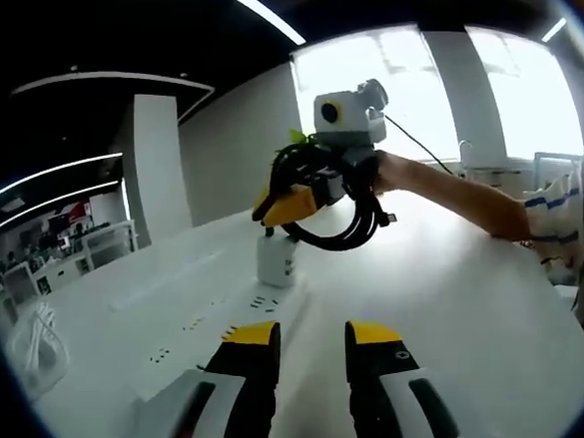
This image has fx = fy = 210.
Identify whichever of the point at [369, 311] and the point at [267, 134] lies farther from the camera.
Answer:
point at [267, 134]
How far away does the point at [244, 94] sit from the point where this was shot? In m, please. Leave out the unit.
Answer:
2.55
Estimate the camera's range to the point at [337, 303]. In m, please. Leave out the unit.
Answer:
0.20
What is the Euclidean distance between the point at [152, 174] and the point at [337, 303]? In m, please. Leave out the unit.
Answer:
2.82
At what distance from the camera does the point at [218, 296] appear? In m, please. Leave out the unit.
Answer:
0.26
Say how far the point at [267, 134] is from the point at [149, 132]. In m, please. Leave out the unit.
Answer:
1.63
depth from camera for the point at [149, 132]
In m, please. Leave out the unit.
Answer:
2.14
